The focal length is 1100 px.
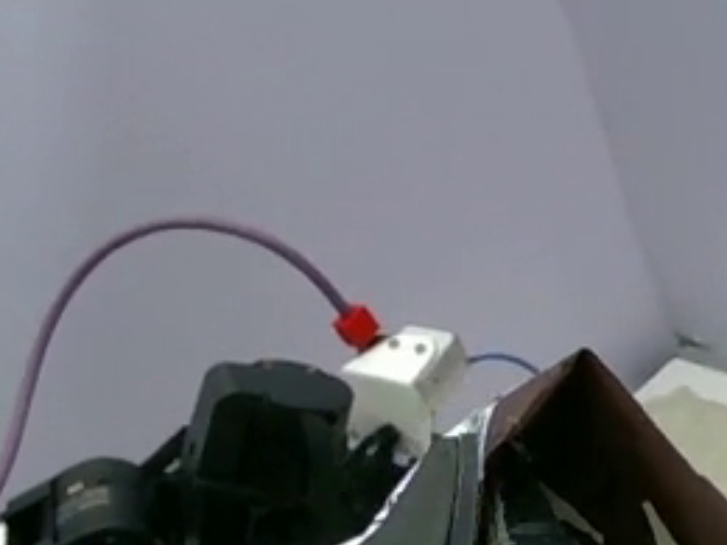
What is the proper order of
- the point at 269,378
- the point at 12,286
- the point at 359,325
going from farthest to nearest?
1. the point at 12,286
2. the point at 359,325
3. the point at 269,378

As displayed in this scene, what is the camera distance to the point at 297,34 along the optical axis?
0.91 meters

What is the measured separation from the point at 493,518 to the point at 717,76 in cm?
89.3

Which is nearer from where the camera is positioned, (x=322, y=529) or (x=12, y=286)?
(x=322, y=529)

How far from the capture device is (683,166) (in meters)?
1.03

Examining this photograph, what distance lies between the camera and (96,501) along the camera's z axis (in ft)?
1.68

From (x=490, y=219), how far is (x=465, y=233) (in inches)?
1.27

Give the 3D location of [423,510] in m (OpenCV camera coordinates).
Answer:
(0.006, 0.024, 0.112)

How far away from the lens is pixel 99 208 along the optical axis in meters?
0.85

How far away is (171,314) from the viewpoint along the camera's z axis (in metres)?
0.90

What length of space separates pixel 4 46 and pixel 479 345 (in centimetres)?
50.4

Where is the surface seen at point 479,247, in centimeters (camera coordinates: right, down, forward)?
(11.2, -2.3, 104.7)

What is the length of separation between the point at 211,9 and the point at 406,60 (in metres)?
0.18

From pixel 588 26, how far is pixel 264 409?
65.2 cm

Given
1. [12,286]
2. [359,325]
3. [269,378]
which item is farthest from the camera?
[12,286]

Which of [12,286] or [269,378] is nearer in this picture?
[269,378]

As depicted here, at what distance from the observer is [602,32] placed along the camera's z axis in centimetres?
101.7

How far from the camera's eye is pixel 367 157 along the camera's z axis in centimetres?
96.7

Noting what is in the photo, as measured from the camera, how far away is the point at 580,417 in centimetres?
14.4

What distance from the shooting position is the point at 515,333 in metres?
1.09

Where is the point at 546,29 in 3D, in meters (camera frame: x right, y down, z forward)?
(0.176, -0.232, 1.046)

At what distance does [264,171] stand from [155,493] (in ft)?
1.44
